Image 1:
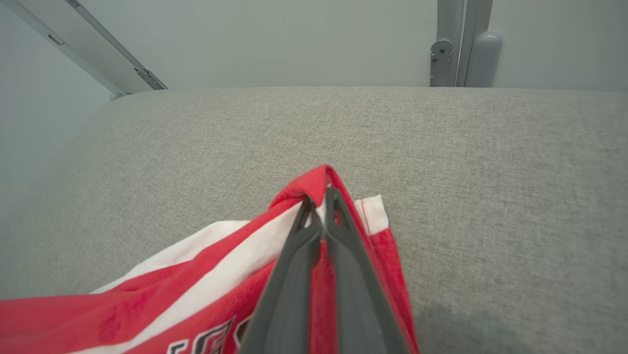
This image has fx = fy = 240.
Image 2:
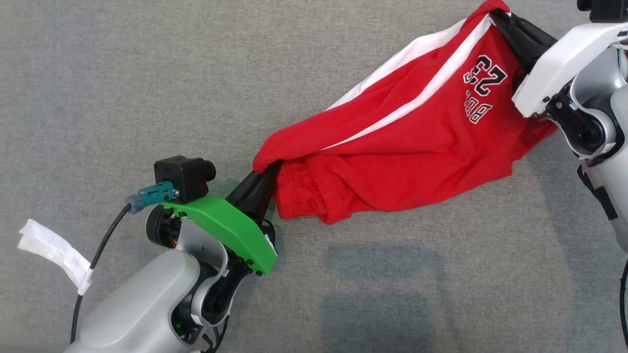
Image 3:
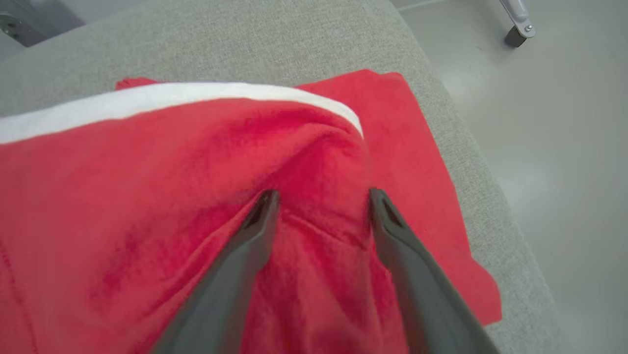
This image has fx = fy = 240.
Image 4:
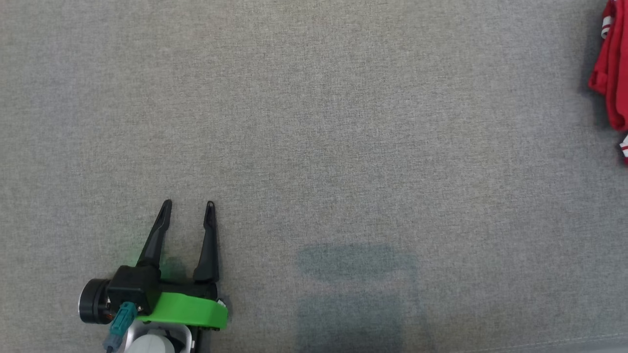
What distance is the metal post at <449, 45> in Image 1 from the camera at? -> Maybe 39.9 cm.
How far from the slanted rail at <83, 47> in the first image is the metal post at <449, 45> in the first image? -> Approximately 107.2 cm.
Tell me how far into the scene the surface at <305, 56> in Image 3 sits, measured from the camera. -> About 18.9 cm from the camera.
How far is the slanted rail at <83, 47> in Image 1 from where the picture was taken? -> About 76.1 cm.
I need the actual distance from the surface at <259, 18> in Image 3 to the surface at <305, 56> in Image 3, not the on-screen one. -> approx 5.5 cm
